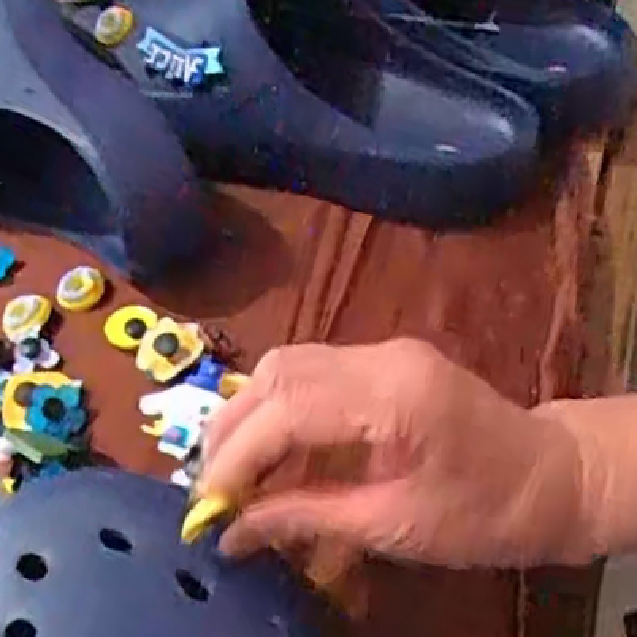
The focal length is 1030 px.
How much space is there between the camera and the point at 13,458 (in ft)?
1.442

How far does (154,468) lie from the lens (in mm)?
447

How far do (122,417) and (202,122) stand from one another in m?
0.166

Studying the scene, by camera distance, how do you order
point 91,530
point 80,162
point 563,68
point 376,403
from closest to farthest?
point 376,403, point 91,530, point 80,162, point 563,68

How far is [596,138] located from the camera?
54.3 cm

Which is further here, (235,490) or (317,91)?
(317,91)

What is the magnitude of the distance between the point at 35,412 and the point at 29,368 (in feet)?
0.132

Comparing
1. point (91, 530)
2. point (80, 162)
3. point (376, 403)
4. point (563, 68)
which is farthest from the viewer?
point (563, 68)

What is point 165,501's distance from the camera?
36.7 centimetres

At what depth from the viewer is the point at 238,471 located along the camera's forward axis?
0.333 meters

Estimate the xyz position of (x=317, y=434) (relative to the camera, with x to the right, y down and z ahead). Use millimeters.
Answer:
(0, 36, 325)

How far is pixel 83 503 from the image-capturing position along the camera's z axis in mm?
364

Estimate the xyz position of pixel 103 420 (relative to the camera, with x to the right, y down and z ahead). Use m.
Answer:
(-0.095, 0.045, 0.466)

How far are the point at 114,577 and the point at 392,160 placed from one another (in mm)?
270

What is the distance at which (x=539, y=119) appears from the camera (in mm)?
542

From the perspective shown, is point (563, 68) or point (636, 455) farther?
point (563, 68)

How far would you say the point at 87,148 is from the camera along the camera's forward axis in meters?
0.489

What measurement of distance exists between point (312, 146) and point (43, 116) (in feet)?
0.451

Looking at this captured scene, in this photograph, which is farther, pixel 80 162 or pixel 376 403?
pixel 80 162

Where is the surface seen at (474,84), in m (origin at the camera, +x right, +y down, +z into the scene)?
(0.083, -0.124, 0.539)

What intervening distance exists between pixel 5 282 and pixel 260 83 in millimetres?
165

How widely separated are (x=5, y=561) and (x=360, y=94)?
0.962ft

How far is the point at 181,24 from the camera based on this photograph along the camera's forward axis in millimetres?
545
